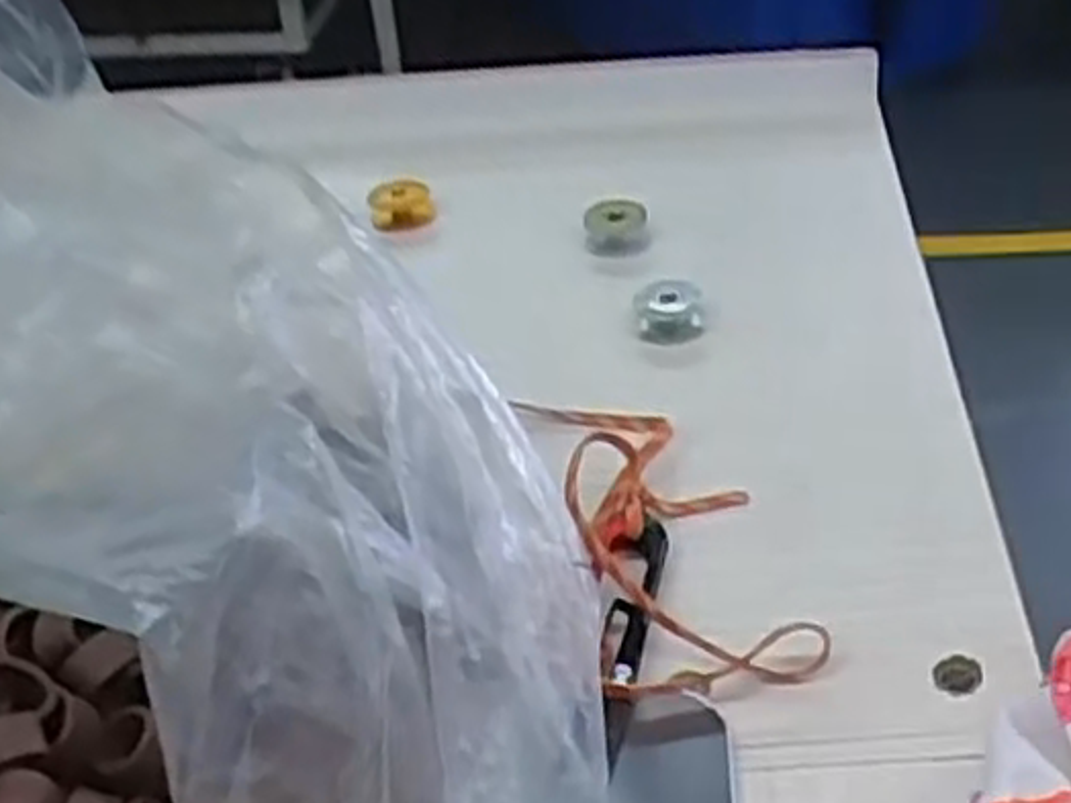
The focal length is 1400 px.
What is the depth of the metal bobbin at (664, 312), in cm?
48.5
